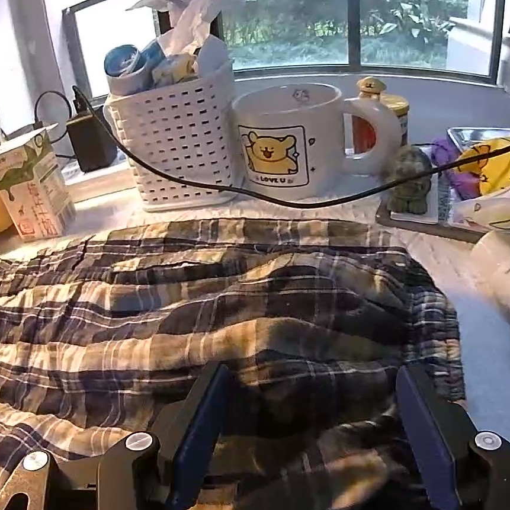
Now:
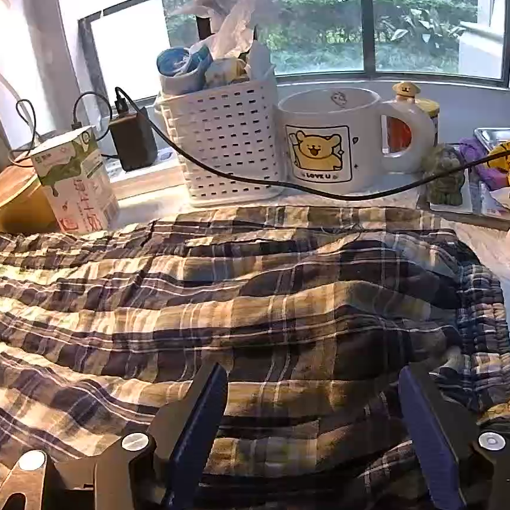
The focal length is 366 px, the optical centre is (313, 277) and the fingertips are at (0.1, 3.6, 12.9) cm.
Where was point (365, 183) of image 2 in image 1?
[322, 187]
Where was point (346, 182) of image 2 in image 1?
[303, 187]
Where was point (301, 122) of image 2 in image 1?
[253, 122]
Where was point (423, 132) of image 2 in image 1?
[387, 133]
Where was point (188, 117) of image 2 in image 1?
[136, 119]
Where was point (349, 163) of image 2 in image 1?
[305, 166]
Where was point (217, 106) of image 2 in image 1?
[164, 106]
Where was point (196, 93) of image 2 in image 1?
[143, 93]
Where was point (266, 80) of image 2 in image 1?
[217, 78]
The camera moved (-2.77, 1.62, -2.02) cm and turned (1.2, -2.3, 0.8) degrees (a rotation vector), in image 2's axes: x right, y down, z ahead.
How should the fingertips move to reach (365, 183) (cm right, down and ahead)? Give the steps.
Match in image 1: (322, 187)
Lens distortion: small
Corrected for the turn = (322, 187) rotated by (-1.2, 2.3, -0.8) degrees = (335, 195)
Disparity in x = 335 - 365 = -30 px
Pixels from centre = 335 - 313 = 22 px
Depth = (focal length × move right - pixels from centre × move ahead) / disparity = (366 × (-2.77) - 22 × (-2.02)) / (-30) = (-1013.82 - (-44.44)) / (-30) = -969.38 / (-30) = 32.3 cm
Right of the camera ≈ 4.7 cm
Down from the camera ≈ -8.6 cm
Offset = (right, down, depth) - fingertips = (4.7, -8.6, 32.3) - (0.1, 3.6, 12.9) = (4.6, -12.2, 19.4) cm
Between the fingers? no
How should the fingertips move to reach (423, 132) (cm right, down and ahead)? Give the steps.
Match in image 1: (387, 133)
Lens distortion: too large to triangulate
Depth ≈ 31.1 cm
Right of the camera ≈ 10.2 cm
Down from the camera ≈ -13.5 cm
Offset = (right, down, depth) - fingertips = (10.2, -13.5, 31.1) - (0.1, 3.6, 12.9) = (10.1, -17.1, 18.2) cm
Between the fingers? no
